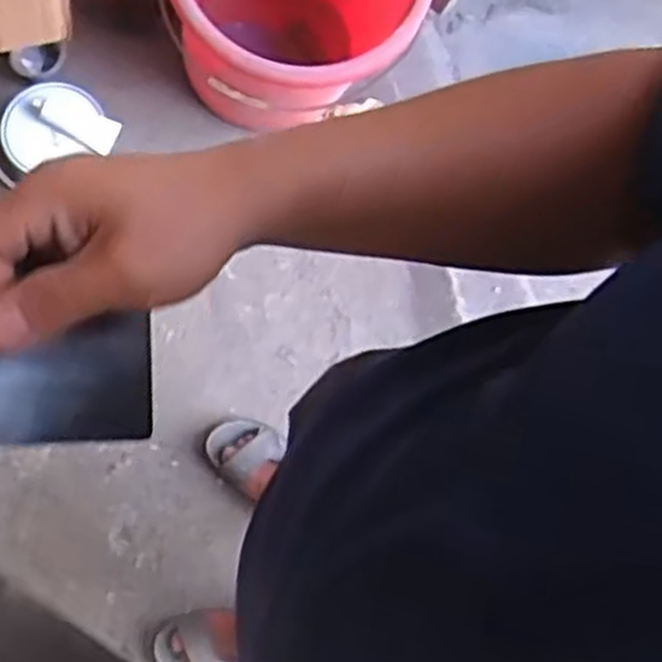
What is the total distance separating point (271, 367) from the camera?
1.438m

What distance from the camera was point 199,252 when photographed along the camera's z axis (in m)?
0.336

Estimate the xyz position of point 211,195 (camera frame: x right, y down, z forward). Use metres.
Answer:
(-0.046, -0.052, 0.337)

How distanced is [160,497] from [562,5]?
1274 mm

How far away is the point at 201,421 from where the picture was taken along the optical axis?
1.397 m

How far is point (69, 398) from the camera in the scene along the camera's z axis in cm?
35.7

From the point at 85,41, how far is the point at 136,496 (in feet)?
2.436

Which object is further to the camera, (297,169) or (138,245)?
(297,169)

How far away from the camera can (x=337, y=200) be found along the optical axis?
0.377 metres

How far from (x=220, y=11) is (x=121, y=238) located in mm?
1304

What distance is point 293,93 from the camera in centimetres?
123.8

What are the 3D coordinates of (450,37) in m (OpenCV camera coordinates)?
(0.214, -0.536, 1.638)

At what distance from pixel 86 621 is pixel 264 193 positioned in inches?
42.09

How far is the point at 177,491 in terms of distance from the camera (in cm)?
135.5

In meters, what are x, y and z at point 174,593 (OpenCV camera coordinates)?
(-0.230, 0.379, 1.296)

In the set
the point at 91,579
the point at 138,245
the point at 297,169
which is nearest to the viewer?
the point at 138,245

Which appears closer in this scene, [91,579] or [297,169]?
[297,169]

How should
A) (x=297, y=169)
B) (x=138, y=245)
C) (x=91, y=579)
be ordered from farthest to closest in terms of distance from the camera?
(x=91, y=579) > (x=297, y=169) > (x=138, y=245)

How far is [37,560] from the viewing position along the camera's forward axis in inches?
49.33

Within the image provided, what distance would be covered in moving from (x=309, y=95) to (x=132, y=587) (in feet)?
2.467

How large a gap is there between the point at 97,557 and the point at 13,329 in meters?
1.054

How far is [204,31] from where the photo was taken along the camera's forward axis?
117.0 centimetres

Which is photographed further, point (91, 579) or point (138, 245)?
point (91, 579)
